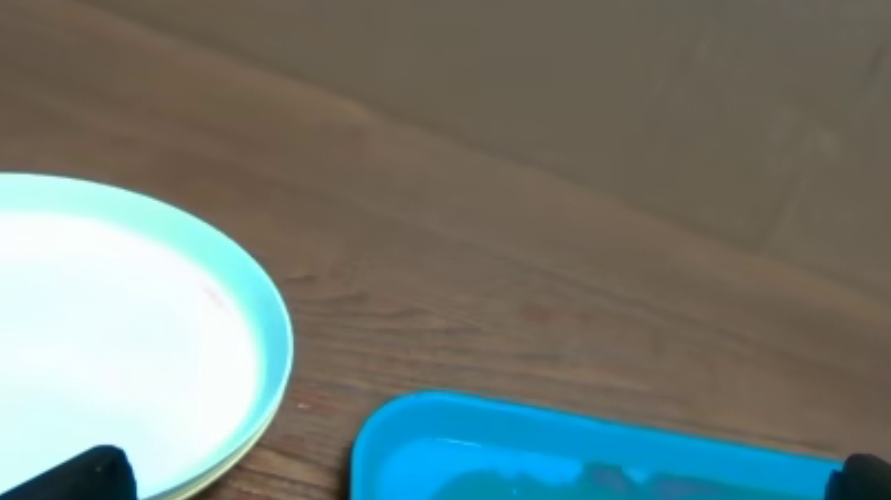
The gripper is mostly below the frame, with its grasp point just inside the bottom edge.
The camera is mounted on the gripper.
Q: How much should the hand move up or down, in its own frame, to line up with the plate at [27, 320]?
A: down: 8.6cm
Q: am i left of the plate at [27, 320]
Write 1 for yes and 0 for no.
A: 0
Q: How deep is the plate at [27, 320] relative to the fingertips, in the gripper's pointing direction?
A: about 17.2cm
